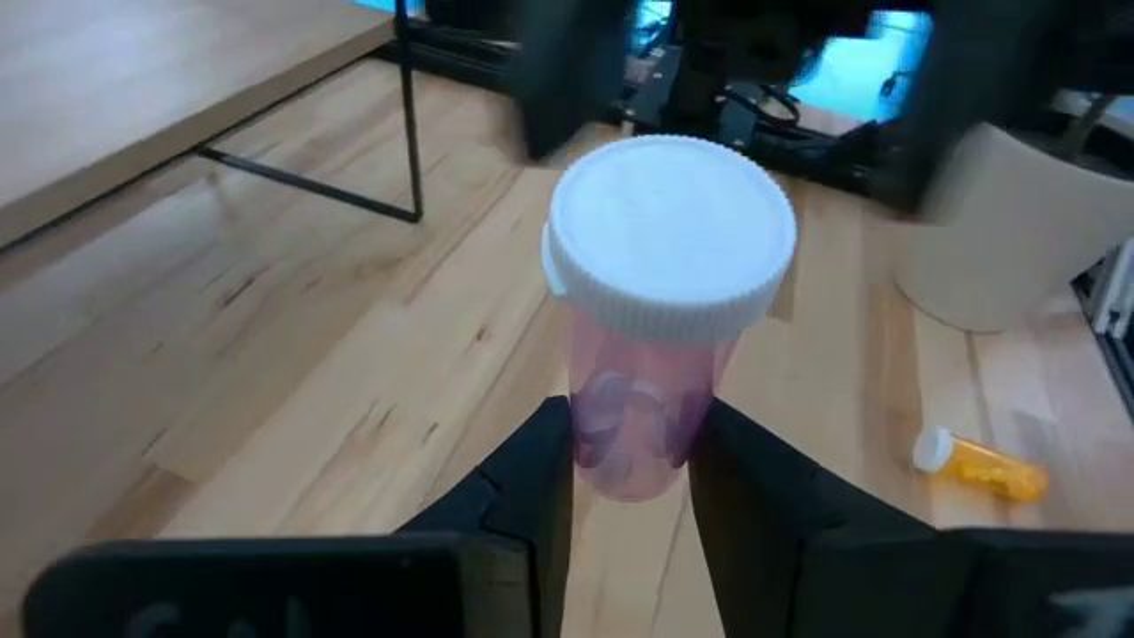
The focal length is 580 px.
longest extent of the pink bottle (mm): 44
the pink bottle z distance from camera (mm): 64
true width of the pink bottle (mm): 26
